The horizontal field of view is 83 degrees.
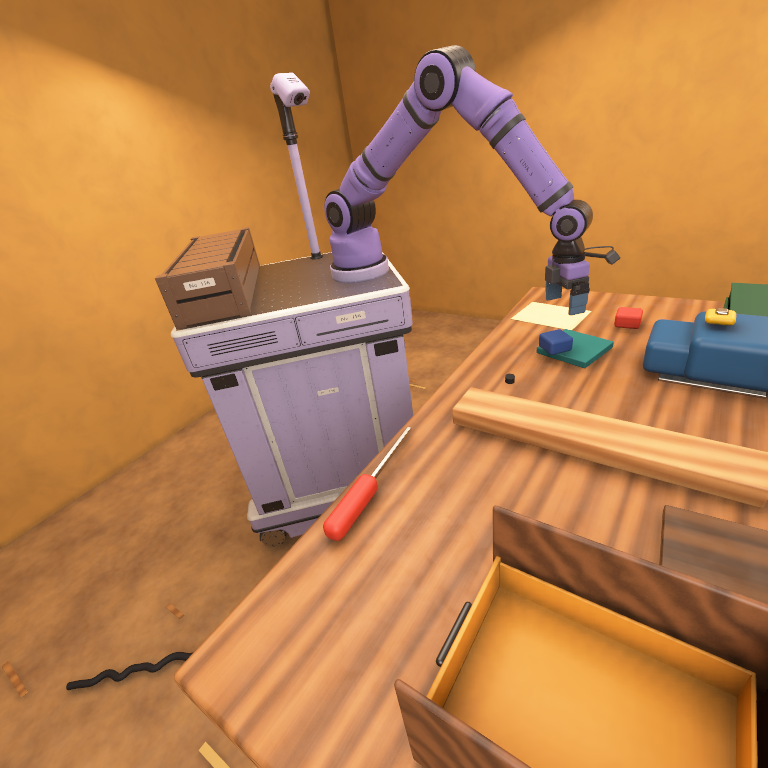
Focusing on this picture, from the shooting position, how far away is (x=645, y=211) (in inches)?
92.11

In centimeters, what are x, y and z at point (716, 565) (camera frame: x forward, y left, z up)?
(55.0, -42.4, -23.1)

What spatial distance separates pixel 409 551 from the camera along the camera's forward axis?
2.137 feet

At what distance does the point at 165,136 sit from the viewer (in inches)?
83.80

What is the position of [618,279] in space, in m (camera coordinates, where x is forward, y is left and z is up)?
(2.585, -1.403, 0.625)

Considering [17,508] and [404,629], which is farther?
[17,508]

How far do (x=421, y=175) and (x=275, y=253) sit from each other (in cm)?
112.5

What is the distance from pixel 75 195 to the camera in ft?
6.154

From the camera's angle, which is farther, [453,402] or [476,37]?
[476,37]

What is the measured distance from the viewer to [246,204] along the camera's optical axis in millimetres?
2576

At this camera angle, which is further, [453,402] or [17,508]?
[17,508]

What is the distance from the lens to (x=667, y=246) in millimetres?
2364

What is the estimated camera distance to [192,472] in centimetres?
217.3

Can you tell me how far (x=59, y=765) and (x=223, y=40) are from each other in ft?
10.003

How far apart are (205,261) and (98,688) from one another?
1.356 m

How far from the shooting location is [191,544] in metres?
1.780

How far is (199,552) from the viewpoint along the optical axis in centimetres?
173.9

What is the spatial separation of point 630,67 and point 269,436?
240.2cm

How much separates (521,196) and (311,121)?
4.784 ft

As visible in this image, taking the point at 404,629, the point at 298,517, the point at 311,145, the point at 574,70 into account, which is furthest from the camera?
the point at 311,145

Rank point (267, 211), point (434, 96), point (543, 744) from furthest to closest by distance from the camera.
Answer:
1. point (267, 211)
2. point (434, 96)
3. point (543, 744)

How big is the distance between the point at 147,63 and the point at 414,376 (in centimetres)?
203.7

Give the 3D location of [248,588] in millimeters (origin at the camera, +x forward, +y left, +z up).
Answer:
(1570, 492, -743)
